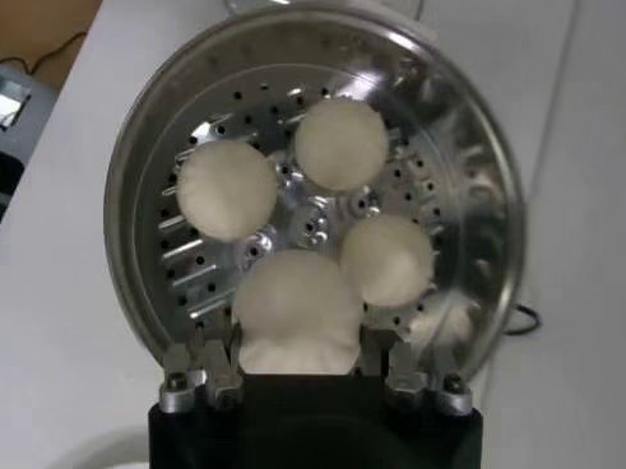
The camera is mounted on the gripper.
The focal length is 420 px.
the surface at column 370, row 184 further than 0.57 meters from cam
no
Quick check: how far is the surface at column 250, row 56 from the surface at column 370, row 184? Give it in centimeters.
14.3
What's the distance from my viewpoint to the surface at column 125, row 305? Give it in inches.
9.6
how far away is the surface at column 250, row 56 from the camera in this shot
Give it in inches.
12.8
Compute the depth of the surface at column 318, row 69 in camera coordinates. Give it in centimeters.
35.7
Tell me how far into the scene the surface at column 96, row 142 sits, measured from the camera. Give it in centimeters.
45.3
